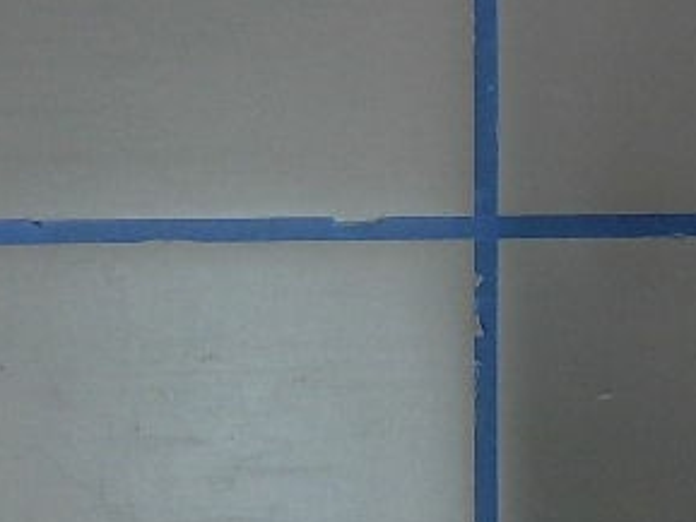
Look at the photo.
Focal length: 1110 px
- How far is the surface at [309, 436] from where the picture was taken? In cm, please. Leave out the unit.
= 48.8
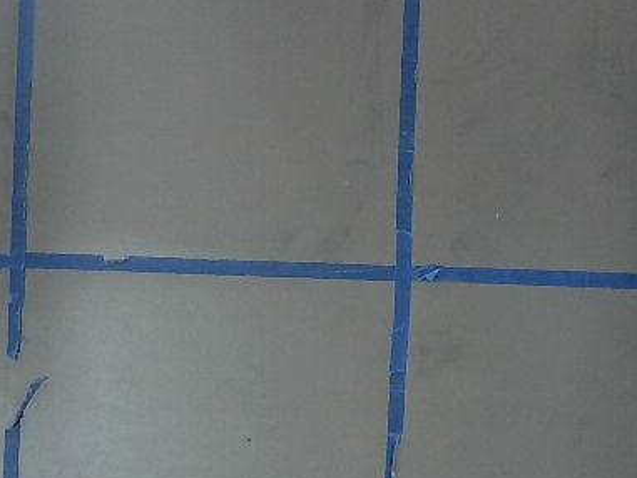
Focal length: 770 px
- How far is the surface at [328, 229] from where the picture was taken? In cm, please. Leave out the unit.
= 49.1
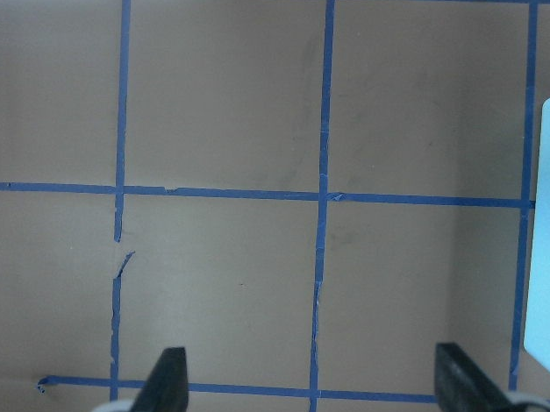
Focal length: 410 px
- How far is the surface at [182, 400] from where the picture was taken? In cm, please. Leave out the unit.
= 14.0
